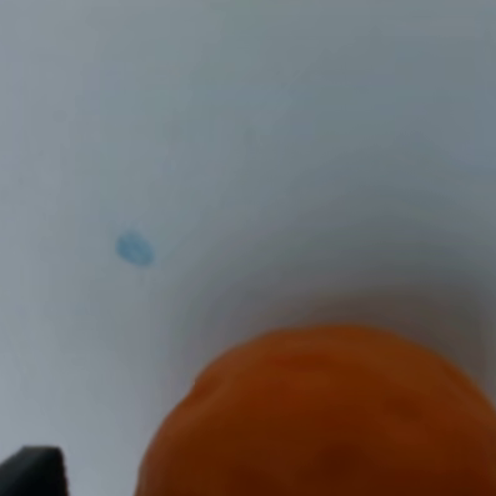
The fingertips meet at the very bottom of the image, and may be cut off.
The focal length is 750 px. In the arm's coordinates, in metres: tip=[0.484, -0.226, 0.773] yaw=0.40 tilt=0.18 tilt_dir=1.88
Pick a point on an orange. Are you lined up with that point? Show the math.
Orange: pixel (310, 481)
Going straight down, the gripper lands at: (342, 480)
Offset right in the picture ≈ -0.005 m
Offset up in the picture ≈ 0.003 m
Picture right, in the arm's axes = (cos(yaw), sin(yaw)) = (cos(0.40), sin(0.40)) = (0.921, 0.389)
Picture up, in the arm's axes = (-sin(yaw), cos(yaw)) = (-0.389, 0.921)
Move = offset right * picture right + offset up * picture up = -0.005 * (0.921, 0.389) + 0.003 * (-0.389, 0.921) = (-0.006, 0.001) m
New position = tip + move = (0.484, -0.226) + (-0.006, 0.001) = (0.478, -0.225) m
Length of the move = sqrt((-0.006)^2 + 0.001^2) = 0.006 m
Lined up (within 0.02 m)? 0.006 < 0.02, so yes
